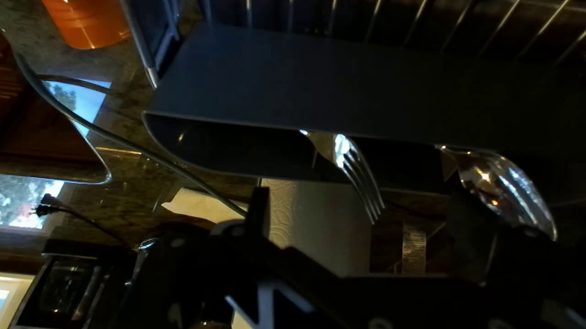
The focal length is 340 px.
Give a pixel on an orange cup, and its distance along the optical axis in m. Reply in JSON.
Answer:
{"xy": [89, 23], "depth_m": 0.241}

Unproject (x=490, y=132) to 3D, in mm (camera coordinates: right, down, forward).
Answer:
(120, -21, 207)

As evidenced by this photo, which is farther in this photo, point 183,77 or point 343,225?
point 343,225

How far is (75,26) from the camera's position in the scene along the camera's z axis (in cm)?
24.5

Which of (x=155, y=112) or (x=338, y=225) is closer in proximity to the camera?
(x=155, y=112)

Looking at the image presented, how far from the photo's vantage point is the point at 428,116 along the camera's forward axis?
21.1 centimetres

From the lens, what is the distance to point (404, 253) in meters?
0.603

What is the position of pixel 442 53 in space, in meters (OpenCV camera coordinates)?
(0.115, -0.089, 0.264)

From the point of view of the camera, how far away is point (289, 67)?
0.229m

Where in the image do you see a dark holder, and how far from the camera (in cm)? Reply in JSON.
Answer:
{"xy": [320, 82], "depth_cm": 22.2}

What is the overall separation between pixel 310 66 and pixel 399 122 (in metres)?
0.074

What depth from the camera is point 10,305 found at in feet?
3.603

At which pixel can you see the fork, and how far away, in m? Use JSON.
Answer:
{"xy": [341, 153], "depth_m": 0.206}

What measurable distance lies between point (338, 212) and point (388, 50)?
0.586 feet

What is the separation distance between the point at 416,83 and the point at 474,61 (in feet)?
0.217

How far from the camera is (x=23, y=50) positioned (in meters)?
0.367

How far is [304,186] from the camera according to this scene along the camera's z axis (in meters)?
0.370

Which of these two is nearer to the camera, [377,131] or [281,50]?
[377,131]

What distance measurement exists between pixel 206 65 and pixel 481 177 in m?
0.188

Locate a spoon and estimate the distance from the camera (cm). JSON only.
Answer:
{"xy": [503, 187], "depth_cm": 19.5}

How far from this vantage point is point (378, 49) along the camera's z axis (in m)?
0.257
